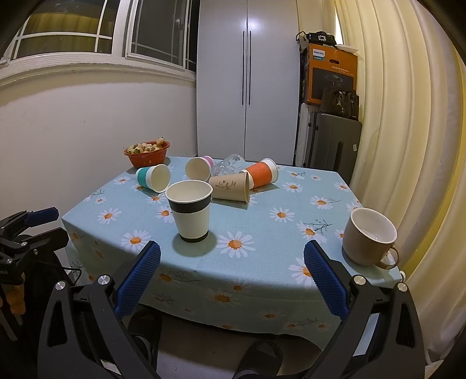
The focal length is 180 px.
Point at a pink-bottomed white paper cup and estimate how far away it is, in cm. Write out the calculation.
Location: (199, 168)
Edges: (185, 165), (211, 169)
Apparent span = sqrt((211 - 185)^2 + (169 - 165)^2) = 26 px
Real span ≈ 7.6 cm
Distance = focal length * real span / apparent span = 180 * 7.6 / 26 = 52.6 cm
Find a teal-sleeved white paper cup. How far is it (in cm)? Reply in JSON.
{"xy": [153, 178], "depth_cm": 42.9}
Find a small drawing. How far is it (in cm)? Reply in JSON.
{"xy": [231, 186], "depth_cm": 39.4}
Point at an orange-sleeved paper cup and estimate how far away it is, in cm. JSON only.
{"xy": [261, 175], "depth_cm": 45.9}
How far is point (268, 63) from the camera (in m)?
1.326
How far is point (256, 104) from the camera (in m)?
1.551
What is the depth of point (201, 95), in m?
1.601
